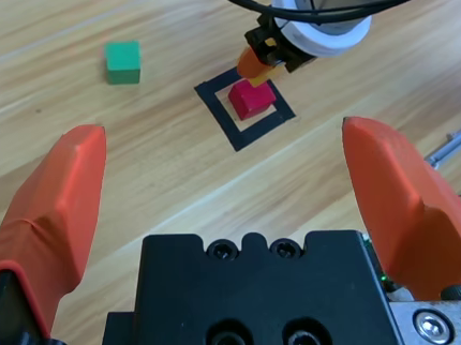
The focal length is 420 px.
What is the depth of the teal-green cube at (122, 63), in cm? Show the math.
Actual size ≈ 5.3 cm
Opposite edges: (122, 42), (122, 84)
Size in the image = 84 − 42 = 42 px
Depth = focal length × actual size / size in the image = 420 × 5.3 / 42 = 53.0 cm
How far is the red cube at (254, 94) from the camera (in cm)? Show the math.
Actual size ≈ 5.4 cm
Opposite edges: (232, 105), (270, 87)
Size in the image = √((270 − 232)² + (105 − 87)²) = 42 px
Depth = focal length × actual size / size in the image = 420 × 5.4 / 42 = 54.0 cm
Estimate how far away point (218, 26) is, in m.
0.609
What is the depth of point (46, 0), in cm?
58.0
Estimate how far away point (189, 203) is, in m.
0.506
